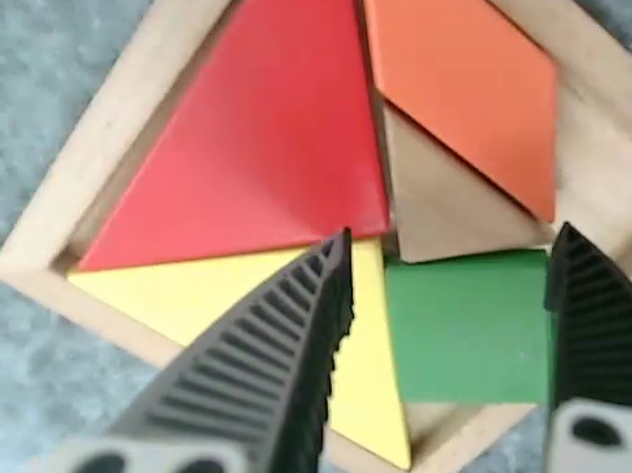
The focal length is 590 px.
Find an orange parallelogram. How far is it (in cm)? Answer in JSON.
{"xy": [455, 54], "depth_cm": 10.2}
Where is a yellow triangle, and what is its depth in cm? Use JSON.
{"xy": [202, 291], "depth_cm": 12.5}
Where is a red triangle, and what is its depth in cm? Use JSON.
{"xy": [260, 119], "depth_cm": 10.8}
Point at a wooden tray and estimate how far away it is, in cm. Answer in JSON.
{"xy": [155, 54], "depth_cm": 10.5}
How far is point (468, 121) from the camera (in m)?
0.11
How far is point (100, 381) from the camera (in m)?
0.14
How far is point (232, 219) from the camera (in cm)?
11.8
